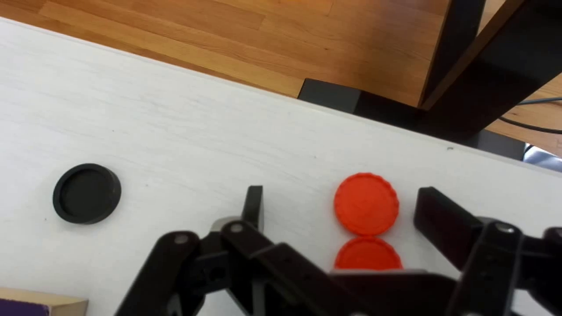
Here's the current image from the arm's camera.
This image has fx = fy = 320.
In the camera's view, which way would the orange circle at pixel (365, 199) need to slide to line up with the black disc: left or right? left
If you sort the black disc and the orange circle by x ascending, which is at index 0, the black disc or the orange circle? the black disc
